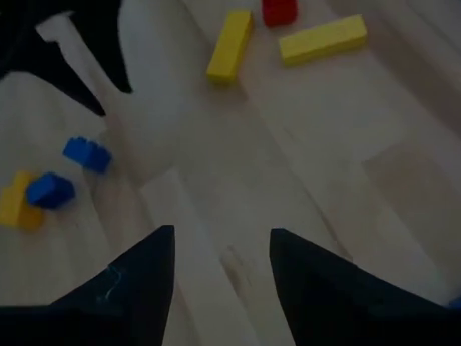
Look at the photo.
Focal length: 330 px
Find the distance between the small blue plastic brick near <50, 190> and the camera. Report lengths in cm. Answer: 31.4 cm
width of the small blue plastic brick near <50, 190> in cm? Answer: 4.0 cm
